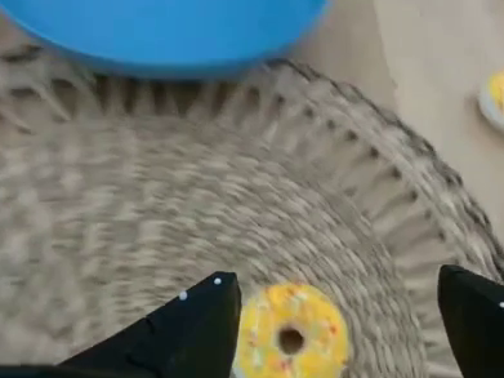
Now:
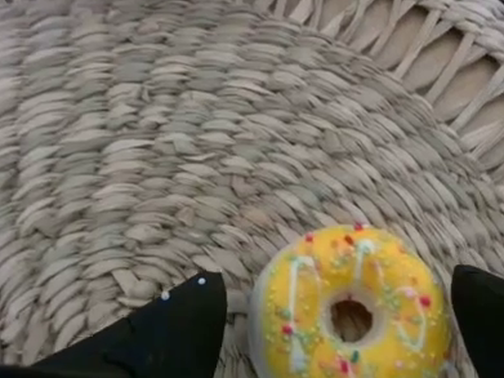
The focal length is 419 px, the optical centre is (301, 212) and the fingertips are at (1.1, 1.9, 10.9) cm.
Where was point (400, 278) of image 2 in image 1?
[320, 316]
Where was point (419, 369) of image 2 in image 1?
[328, 369]
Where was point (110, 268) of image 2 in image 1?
[141, 305]
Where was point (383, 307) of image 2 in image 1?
[309, 333]
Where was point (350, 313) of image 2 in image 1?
[290, 337]
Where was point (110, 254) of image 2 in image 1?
[141, 295]
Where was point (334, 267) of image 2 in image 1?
[281, 309]
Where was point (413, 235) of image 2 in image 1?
[335, 290]
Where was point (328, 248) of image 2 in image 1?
[277, 297]
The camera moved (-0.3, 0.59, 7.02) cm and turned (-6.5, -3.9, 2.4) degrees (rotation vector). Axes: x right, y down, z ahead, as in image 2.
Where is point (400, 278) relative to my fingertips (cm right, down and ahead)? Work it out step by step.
In image 1: (320, 316)
Lens distortion: small
Corrected for the turn = (320, 316) rotated by (6.5, 3.9, -2.4) degrees = (351, 266)
Disparity in x = 351 - 400 = -49 px
Pixels from centre = 351 - 301 = 50 px
Depth = (focal length * move right - pixels from centre * move ahead) / disparity = (419 * (-0.3) - 50 * 7.02) / (-49) = (-125.7 - 351) / (-49) = -476.7 / (-49) = 9.7 cm
Right of the camera = (x - centre x) * depth / focal length = (400 - 301) * 9.7 / 419 = 2.3 cm
Down from the camera = (y - centre y) * depth / focal length = (278 - 212) * 9.7 / 419 = 1.5 cm
From the fingertips = (right, down, depth) - fingertips = (2.3, 1.5, 9.7) - (1.1, 1.9, 10.9) = (1.2, -0.4, -1.2) cm
Between the fingers? yes
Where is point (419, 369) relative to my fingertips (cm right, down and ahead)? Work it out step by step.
In image 1: (328, 369)
Lens distortion: small
Corrected for the turn = (328, 369) rotated by (6.5, 3.9, -2.4) degrees = (361, 316)
Disparity in x = 361 - 419 = -58 px
Pixels from centre = 361 - 301 = 60 px
Depth = (focal length * move right - pixels from centre * move ahead) / disparity = (419 * (-0.3) - 60 * 7.02) / (-58) = (-125.7 - 421.2) / (-58) = -546.9 / (-58) = 9.4 cm
Right of the camera = (x - centre x) * depth / focal length = (419 - 301) * 9.4 / 419 = 2.6 cm
Down from the camera = (y - centre y) * depth / focal length = (369 - 212) * 9.4 / 419 = 3.5 cm
From the fingertips = (right, down, depth) - fingertips = (2.6, 3.5, 9.4) - (1.1, 1.9, 10.9) = (1.5, 1.6, -1.5) cm
Between the fingers? maybe
